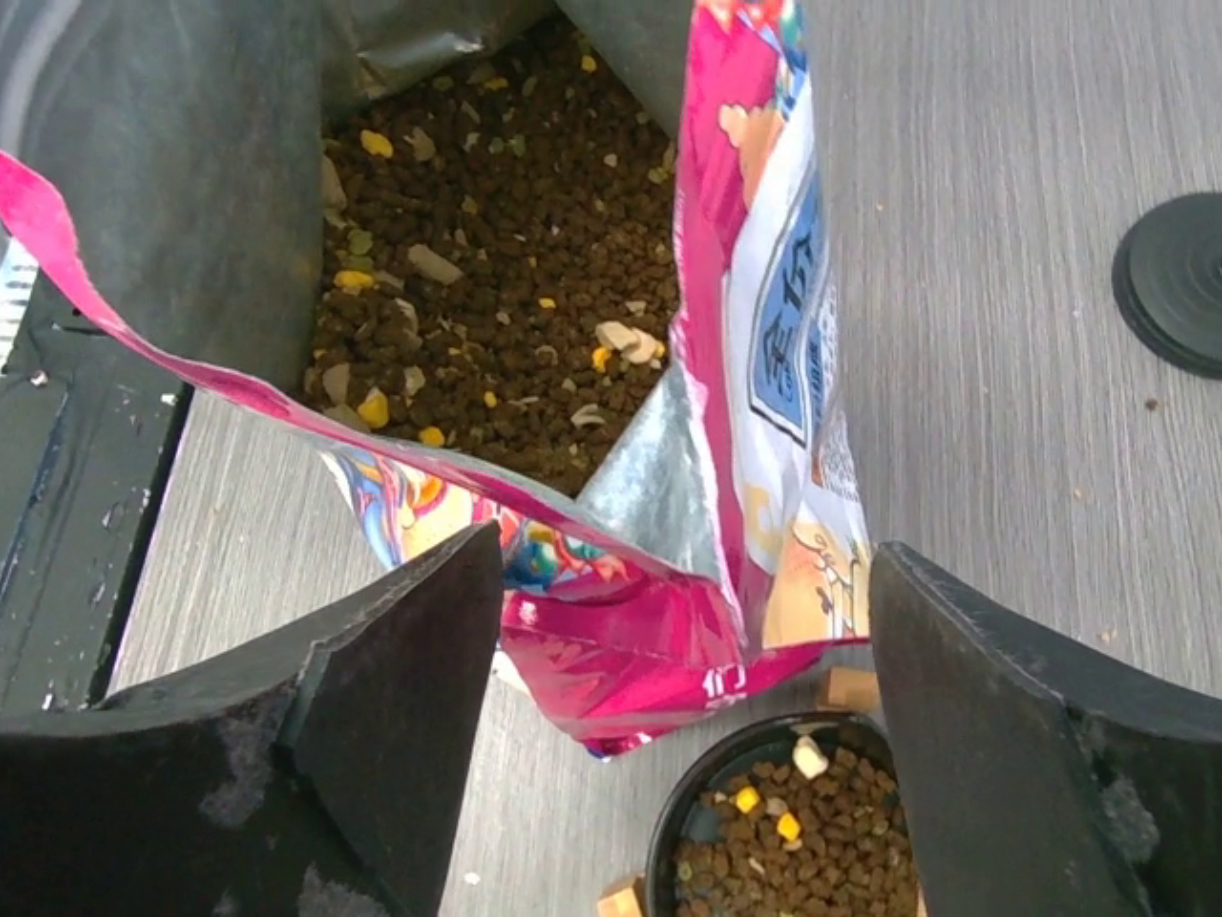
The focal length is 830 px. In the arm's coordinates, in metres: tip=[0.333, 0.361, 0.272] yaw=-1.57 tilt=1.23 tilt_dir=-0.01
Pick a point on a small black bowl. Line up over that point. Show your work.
Small black bowl: at (764, 744)
Spot straight below the gripper: (671, 681)
Error right in the image: about 0.040 m
Error up in the image: about -0.029 m
Image right, in the arm's axes = (cos(yaw), sin(yaw)) = (cos(-1.57), sin(-1.57)) = (0.001, -1.000)
Image up, in the arm's axes = (-sin(yaw), cos(yaw)) = (1.000, 0.001)
Move = error right * image right + error up * image up = 0.040 * (0.001, -1.000) + (-0.029) * (1.000, 0.001) = (-0.029, -0.040) m
New position = tip + move = (0.333, 0.361) + (-0.029, -0.040) = (0.304, 0.321) m
Length of the move = sqrt((-0.029)^2 + (-0.040)^2) = 0.049 m
Lined up already (within 0.02 m)? 0.049 >= 0.02, so no
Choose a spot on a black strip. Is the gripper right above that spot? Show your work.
Black strip: at (27, 577)
Spot straight below the gripper: (671, 681)
Error right in the image: about -0.327 m
Error up in the image: about 0.048 m
Image right, in the arm's axes = (cos(yaw), sin(yaw)) = (cos(-1.57), sin(-1.57)) = (0.001, -1.000)
Image up, in the arm's axes = (-sin(yaw), cos(yaw)) = (1.000, 0.001)
Move = error right * image right + error up * image up = -0.327 * (0.001, -1.000) + 0.048 * (1.000, 0.001) = (0.048, 0.327) m
New position = tip + move = (0.333, 0.361) + (0.048, 0.327) = (0.381, 0.688) m
Length of the move = sqrt(0.048^2 + 0.327^2) = 0.331 m
Lined up (within 0.02 m)? 0.331 >= 0.02, so no
